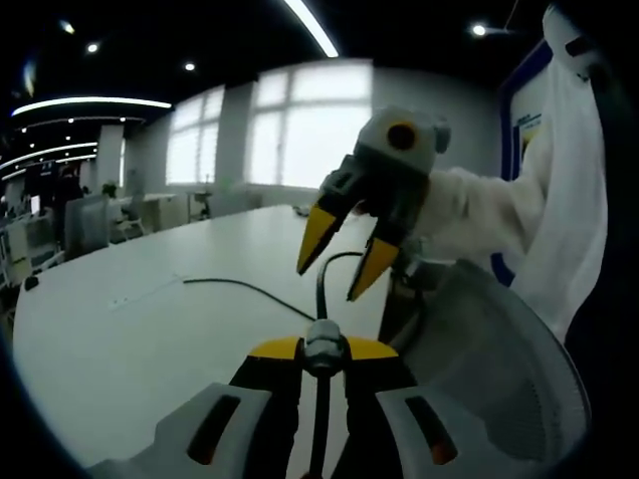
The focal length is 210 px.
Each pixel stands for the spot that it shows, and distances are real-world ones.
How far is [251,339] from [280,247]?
1.846ft

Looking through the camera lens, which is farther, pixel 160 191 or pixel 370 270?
pixel 160 191

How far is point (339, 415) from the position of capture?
22.6cm

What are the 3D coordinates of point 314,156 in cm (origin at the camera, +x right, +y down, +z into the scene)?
(-5.5, -99.8, 241.3)

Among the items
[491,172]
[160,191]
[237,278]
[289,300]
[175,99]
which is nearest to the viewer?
[289,300]

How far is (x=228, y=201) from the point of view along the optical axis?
1609mm

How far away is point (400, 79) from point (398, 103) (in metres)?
0.340

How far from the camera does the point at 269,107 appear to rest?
2405mm

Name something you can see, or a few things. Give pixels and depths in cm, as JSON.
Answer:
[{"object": "gland", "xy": [326, 346], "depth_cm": 9.1}]

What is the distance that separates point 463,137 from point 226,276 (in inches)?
98.61

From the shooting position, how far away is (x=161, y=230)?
2.543 m

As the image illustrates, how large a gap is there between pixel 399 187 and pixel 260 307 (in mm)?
418

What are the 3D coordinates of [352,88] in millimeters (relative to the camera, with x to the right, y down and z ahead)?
(381, -1783, 2039)

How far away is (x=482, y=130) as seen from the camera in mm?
1613

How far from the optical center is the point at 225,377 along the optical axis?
0.269 meters

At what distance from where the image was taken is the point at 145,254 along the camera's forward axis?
2.143 ft

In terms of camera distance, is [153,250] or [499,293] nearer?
[499,293]

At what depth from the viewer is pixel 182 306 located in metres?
0.422
